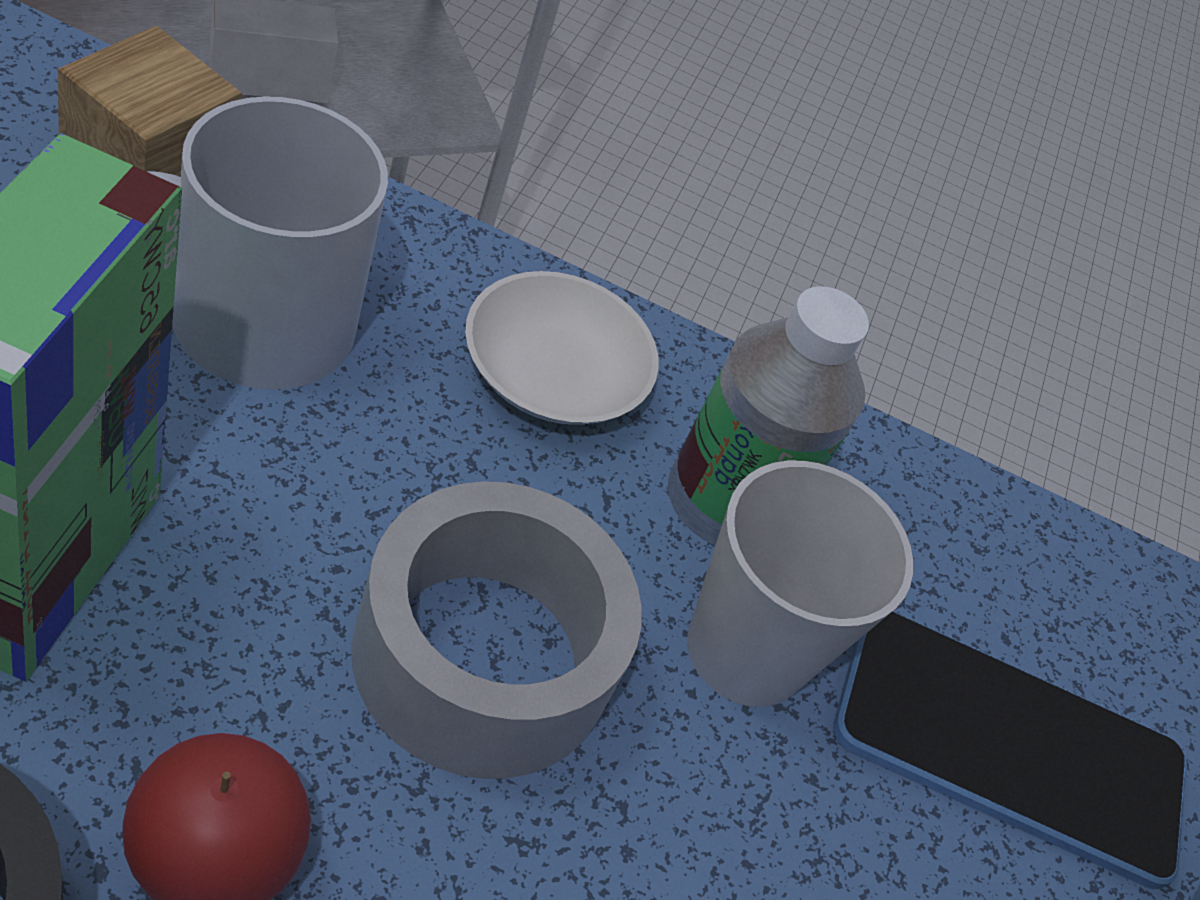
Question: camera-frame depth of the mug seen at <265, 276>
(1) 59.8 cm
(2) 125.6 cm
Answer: 1

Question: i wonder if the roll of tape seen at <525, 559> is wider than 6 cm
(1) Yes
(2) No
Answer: 1

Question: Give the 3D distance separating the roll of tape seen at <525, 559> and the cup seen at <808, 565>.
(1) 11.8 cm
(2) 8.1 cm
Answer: 1

